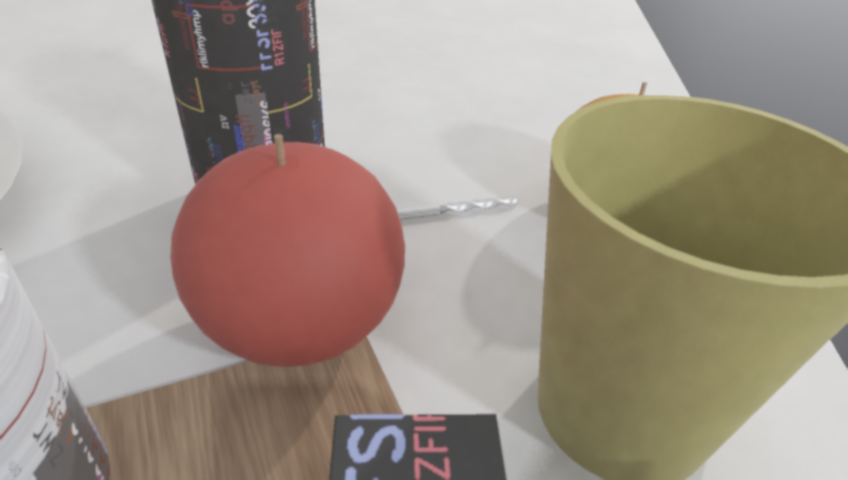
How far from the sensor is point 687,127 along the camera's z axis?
19.3cm

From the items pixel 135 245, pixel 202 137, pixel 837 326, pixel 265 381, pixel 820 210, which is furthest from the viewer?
pixel 135 245

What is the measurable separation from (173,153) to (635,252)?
0.969 ft

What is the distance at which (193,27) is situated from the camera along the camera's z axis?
0.226 metres

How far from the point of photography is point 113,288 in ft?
0.851

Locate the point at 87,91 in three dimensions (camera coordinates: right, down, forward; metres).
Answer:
(-0.230, -0.102, 0.405)

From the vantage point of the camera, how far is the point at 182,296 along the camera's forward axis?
19.7 centimetres

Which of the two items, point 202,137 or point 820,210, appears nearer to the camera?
point 820,210

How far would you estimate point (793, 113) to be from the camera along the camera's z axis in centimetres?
244.6

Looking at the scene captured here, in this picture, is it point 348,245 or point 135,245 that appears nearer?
point 348,245

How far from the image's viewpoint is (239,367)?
0.226 m

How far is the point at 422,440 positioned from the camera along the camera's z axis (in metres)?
0.163

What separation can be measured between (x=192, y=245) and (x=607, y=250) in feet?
0.411

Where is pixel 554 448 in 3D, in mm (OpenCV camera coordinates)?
(46, 73, 208)

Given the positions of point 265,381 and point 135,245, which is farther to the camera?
point 135,245

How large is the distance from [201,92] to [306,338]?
11.9 centimetres

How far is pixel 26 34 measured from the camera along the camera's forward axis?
1.572 feet

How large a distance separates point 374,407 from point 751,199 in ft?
0.480

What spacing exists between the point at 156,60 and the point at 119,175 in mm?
163

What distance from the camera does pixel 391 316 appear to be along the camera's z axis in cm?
25.3

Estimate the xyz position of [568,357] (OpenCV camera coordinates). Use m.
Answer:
(0.043, 0.035, 0.176)

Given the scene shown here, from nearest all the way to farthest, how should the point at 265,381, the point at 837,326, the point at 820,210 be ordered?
the point at 837,326 < the point at 820,210 < the point at 265,381
